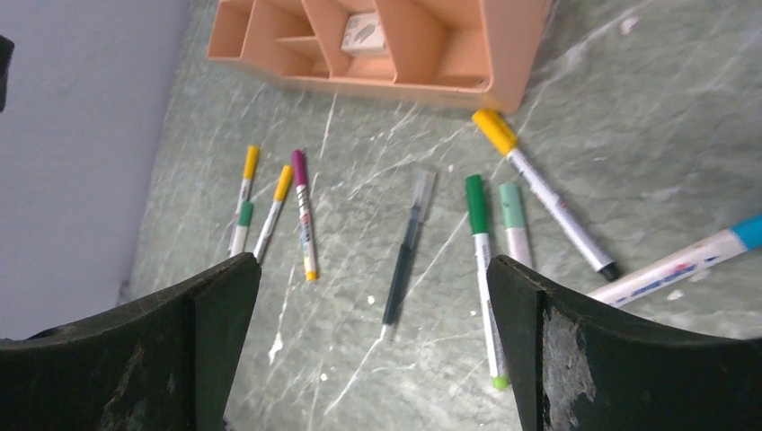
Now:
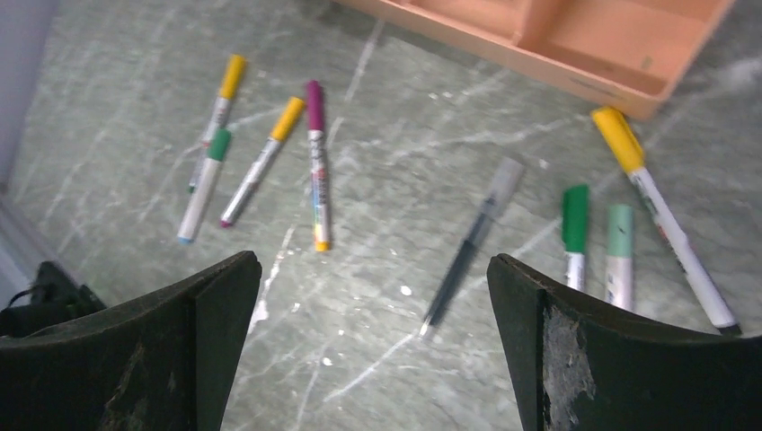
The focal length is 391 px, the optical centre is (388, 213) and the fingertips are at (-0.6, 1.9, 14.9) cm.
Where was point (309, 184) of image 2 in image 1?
[301, 228]
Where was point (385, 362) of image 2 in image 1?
[363, 368]
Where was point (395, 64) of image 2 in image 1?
[346, 122]
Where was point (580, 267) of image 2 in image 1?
[485, 245]
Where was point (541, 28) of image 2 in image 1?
[420, 66]
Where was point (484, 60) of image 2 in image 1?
[401, 102]
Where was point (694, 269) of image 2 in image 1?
[568, 224]
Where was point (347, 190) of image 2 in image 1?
[325, 227]
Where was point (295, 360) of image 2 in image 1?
[302, 381]
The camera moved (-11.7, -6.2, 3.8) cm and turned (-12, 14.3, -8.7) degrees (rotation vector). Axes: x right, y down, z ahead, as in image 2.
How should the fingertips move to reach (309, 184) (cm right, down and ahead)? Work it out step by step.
In image 1: (301, 228)
Lens distortion: small
With the camera's turn undone = (301, 228) rotated by (12, -14.3, 8.7) degrees = (193, 120)
Disparity in x = 193 - 309 = -116 px
Pixels from centre = 193 - 388 = -195 px
Depth = (focal length · move right - pixels from centre · move ahead) / disparity = (391 · (-11.7) - (-195) · 3.8) / (-116) = (-4574.7 - (-741)) / (-116) = -3833.7 / (-116) = 33.0 cm
Right of the camera = (x - centre x) · depth / focal length = (309 - 388) · 33.0 / 391 = -6.7 cm
Down from the camera = (y - centre y) · depth / focal length = (184 - 213) · 33.0 / 391 = -2.4 cm
From the fingertips = (right, down, depth) - fingertips = (-6.7, -2.4, 33.0) - (-0.6, 1.9, 14.9) = (-6.1, -4.3, 18.1) cm
Between the fingers? no
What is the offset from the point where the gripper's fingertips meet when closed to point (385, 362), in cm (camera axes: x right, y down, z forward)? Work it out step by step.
In image 1: (363, 368)
Lens distortion: small
With the camera's turn undone = (363, 368) rotated by (12, -14.3, 8.7) degrees = (248, 272)
Disparity in x = 248 - 385 = -137 px
Pixels from centre = 248 - 388 = -140 px
Depth = (focal length · move right - pixels from centre · move ahead) / disparity = (391 · (-11.7) - (-140) · 3.8) / (-137) = (-4574.7 - (-532)) / (-137) = -4042.7 / (-137) = 29.5 cm
Right of the camera = (x - centre x) · depth / focal length = (385 - 388) · 29.5 / 391 = -0.2 cm
Down from the camera = (y - centre y) · depth / focal length = (362 - 213) · 29.5 / 391 = 11.2 cm
From the fingertips = (right, down, depth) - fingertips = (-0.2, 11.2, 29.5) - (-0.6, 1.9, 14.9) = (0.4, 9.3, 14.6) cm
Between the fingers? no
